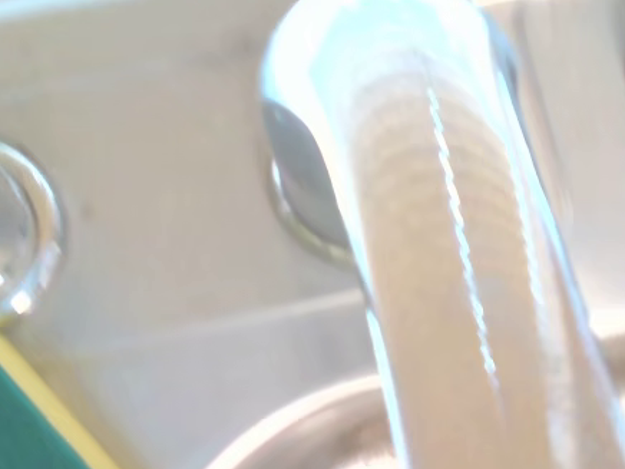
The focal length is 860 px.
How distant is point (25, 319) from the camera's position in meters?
0.266

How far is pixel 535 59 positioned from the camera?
0.903ft

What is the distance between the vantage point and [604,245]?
0.875ft

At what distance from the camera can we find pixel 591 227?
267 millimetres

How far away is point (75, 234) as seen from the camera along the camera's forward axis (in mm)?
270

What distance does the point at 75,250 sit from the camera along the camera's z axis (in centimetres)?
26.9
